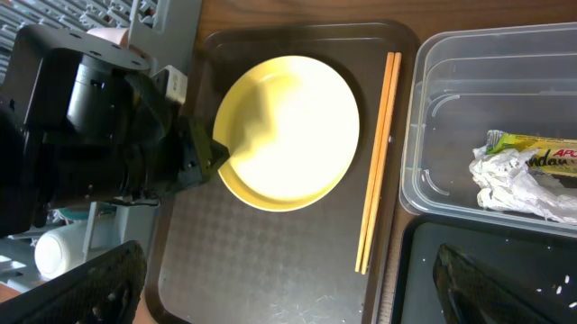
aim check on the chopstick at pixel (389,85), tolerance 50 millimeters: Nope.
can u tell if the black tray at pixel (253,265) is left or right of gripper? left
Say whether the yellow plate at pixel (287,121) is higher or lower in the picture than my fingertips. Higher.
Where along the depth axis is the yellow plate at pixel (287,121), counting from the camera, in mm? 359
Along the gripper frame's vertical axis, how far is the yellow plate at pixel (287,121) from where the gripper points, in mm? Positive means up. -34
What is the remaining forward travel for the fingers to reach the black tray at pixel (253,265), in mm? 191
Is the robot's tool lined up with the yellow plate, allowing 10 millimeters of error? Nope.
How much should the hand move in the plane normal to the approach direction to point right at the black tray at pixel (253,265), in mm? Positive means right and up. -39, -186
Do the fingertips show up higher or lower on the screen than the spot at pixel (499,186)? Lower.
